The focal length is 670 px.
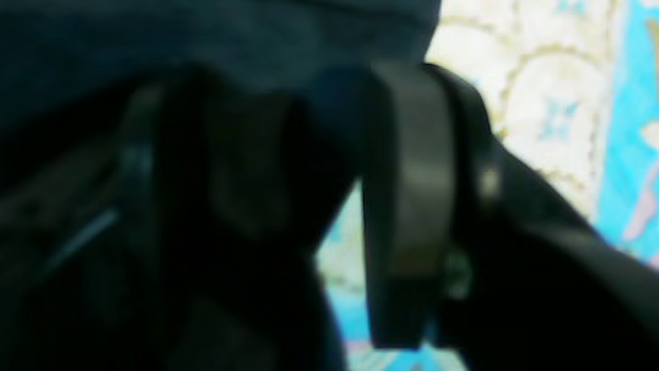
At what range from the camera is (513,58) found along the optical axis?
0.146 meters

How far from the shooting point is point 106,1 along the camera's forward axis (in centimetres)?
10.8

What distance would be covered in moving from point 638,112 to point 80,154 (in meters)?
0.130

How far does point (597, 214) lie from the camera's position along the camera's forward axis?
161mm

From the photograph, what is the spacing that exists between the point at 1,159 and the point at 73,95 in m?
0.015

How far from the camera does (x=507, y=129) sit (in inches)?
5.81

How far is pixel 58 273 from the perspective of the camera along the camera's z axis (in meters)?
0.077

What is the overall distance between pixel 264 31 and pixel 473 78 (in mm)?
47

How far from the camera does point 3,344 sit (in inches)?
2.80

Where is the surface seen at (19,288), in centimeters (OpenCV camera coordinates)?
(-3.4, 1.1, 7.2)

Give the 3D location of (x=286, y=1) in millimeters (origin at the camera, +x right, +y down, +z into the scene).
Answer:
(-8, -34, 123)

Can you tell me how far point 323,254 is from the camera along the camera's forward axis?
12.4 cm

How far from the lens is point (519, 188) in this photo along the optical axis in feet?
0.293

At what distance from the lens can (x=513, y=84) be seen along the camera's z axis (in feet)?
0.481

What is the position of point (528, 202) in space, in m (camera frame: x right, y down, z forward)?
(0.026, 0.002, 0.088)
